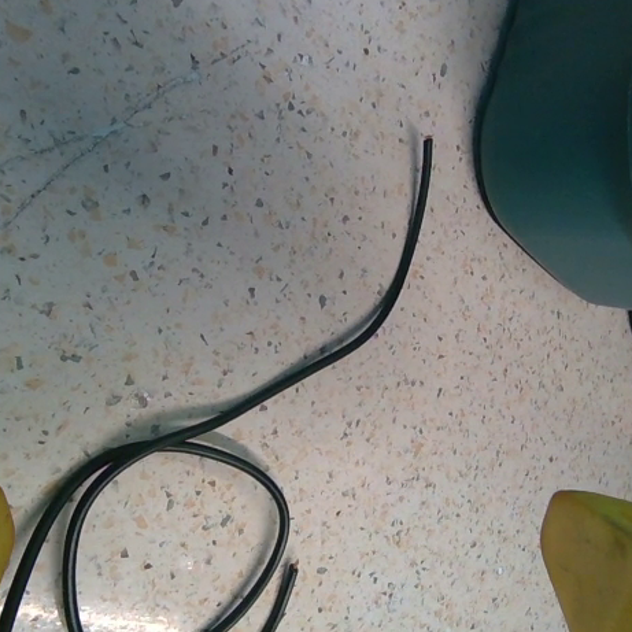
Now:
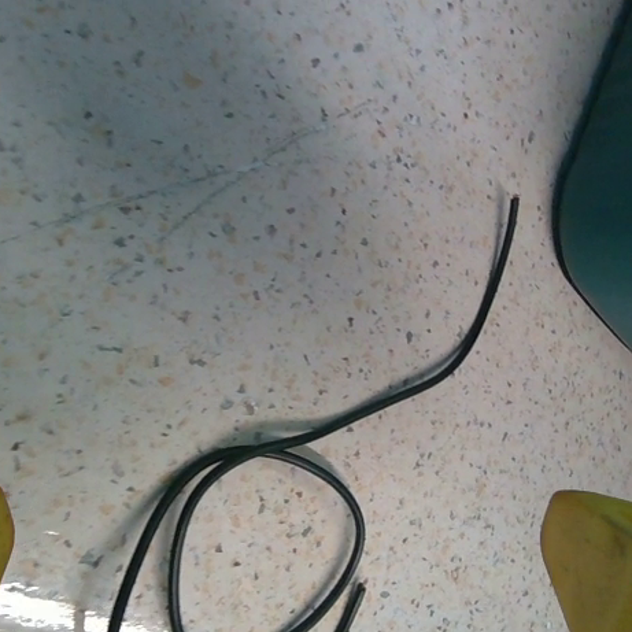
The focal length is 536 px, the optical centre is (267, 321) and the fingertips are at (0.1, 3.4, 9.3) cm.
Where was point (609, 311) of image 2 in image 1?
[541, 252]
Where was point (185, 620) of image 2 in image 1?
out of view
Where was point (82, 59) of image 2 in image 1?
out of view
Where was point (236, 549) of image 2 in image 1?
[145, 551]
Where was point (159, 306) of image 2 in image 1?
[14, 301]
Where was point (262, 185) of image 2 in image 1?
[126, 150]
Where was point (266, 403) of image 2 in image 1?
[161, 393]
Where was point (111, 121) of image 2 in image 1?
out of view
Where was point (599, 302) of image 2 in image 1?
[530, 243]
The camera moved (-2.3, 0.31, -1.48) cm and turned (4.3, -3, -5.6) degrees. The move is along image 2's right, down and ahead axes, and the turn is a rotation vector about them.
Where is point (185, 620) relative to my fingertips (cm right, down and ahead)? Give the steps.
Match in image 1: out of view, so can't triangulate
Depth ~ 14.8 cm
Right of the camera = (x - centre x) * depth / focal length = (185 - 267) * 14.8 / 536 = -2.3 cm
Down from the camera = (y - centre y) * depth / focal length = (620 - 321) * 14.8 / 536 = 8.3 cm
From the fingertips = (right, down, depth) - fingertips = (-2.3, 8.3, 14.8) - (0.1, 3.4, 9.3) = (-2.4, 4.9, 5.5) cm
Between the fingers? no
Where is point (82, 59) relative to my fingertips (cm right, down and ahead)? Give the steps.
Match in image 1: out of view, so can't triangulate
Depth ~ 12.5 cm
Right of the camera = (x - centre x) * depth / focal length = (82 - 267) * 12.5 / 536 = -4.3 cm
Down from the camera = (y - centre y) * depth / focal length = (59 - 321) * 12.5 / 536 = -6.1 cm
From the fingertips = (right, down, depth) - fingertips = (-4.3, -6.1, 12.5) - (0.1, 3.4, 9.3) = (-4.4, -9.5, 3.2) cm
Between the fingers? no
